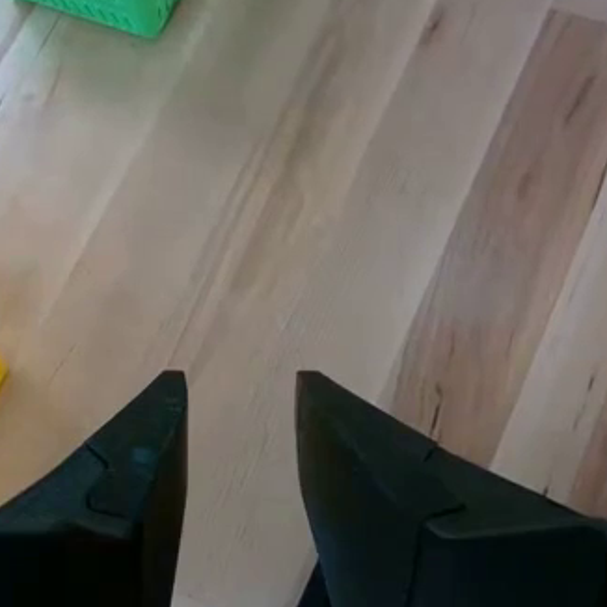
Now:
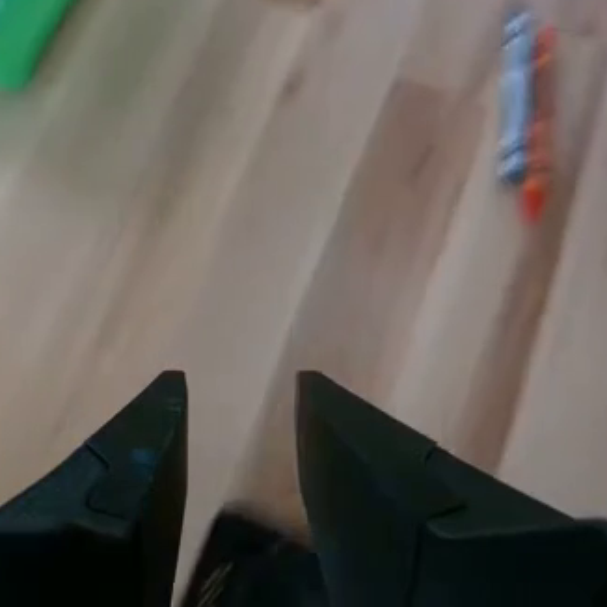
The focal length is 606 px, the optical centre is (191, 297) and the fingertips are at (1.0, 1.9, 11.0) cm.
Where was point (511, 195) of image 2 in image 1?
out of view
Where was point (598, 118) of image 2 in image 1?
out of view
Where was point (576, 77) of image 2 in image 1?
out of view
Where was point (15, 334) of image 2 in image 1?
[154, 274]
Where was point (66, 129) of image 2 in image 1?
[203, 73]
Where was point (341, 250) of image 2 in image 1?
[488, 192]
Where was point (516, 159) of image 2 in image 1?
out of view
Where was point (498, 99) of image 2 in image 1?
out of view
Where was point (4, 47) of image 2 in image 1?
out of view
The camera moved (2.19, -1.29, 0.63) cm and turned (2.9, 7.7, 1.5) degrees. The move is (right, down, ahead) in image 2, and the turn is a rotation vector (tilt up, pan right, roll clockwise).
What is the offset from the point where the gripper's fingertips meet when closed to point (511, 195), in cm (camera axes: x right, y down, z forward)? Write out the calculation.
Same point in image 1: out of view, so can't triangulate
Estimated depth: about 24.9 cm
Right of the camera: about 13.3 cm
Down from the camera: about -4.2 cm
From the fingertips = (right, down, depth) - fingertips = (13.3, -4.2, 24.9) - (1.0, 1.9, 11.0) = (12.3, -6.1, 13.9) cm
Between the fingers? no
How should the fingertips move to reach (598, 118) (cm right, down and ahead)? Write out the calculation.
Same point in image 1: out of view, so can't triangulate
Estimated depth: about 25.8 cm
Right of the camera: about 17.6 cm
Down from the camera: about -7.8 cm
From the fingertips = (right, down, depth) - fingertips = (17.6, -7.8, 25.8) - (1.0, 1.9, 11.0) = (16.6, -9.7, 14.8) cm
Between the fingers? no
